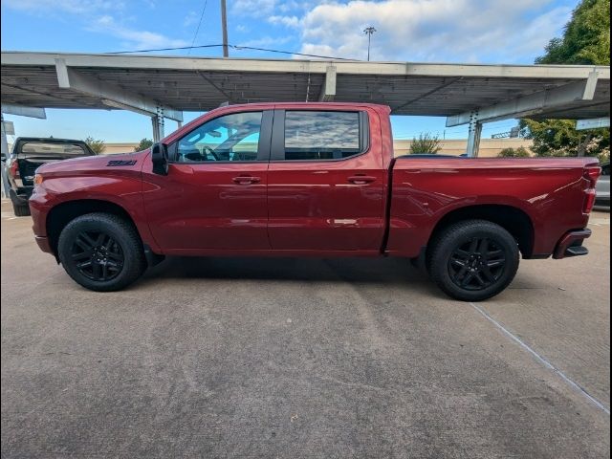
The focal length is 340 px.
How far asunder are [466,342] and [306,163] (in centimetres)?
205

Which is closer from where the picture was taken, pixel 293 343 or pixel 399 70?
pixel 293 343

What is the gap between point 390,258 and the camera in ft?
16.7

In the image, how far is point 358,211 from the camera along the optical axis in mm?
3316

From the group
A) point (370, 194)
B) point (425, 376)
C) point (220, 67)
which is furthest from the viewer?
point (220, 67)

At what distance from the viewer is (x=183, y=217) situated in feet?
11.2

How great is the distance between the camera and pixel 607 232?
23.8ft

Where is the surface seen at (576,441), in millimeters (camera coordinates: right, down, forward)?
(1388, 1088, 1772)

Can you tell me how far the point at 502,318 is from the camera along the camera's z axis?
3158 mm

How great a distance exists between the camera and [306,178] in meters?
3.27

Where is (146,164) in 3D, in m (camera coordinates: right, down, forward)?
(-1.57, -0.63, 3.39)

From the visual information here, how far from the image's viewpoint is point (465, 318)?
312 cm

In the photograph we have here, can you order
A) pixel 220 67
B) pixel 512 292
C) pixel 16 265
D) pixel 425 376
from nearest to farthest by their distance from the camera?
pixel 425 376 < pixel 512 292 < pixel 16 265 < pixel 220 67

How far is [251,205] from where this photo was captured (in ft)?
11.0

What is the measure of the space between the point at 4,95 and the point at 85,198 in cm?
1627

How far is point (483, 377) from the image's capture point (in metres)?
2.28

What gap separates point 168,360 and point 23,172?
267 inches

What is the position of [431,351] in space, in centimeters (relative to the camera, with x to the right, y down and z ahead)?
(94, 91, 259)

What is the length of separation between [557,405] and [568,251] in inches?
73.3

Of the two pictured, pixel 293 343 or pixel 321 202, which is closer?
pixel 293 343

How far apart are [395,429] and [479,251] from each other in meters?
2.15

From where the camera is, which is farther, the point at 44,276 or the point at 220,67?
the point at 220,67

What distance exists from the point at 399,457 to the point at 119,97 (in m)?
15.3
